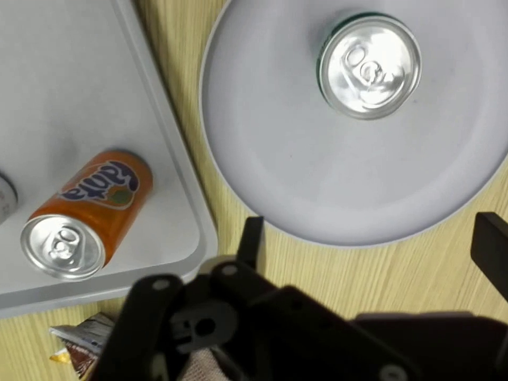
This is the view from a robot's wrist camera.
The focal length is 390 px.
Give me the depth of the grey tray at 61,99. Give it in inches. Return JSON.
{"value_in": 12.3}
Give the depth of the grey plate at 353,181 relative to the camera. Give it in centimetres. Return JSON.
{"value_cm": 35.5}
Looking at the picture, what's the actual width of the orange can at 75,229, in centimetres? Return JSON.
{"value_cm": 5.5}
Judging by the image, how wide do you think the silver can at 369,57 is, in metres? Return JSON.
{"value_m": 0.054}
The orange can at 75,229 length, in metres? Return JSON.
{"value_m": 0.113}
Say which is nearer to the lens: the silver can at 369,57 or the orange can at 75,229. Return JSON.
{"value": "silver can"}
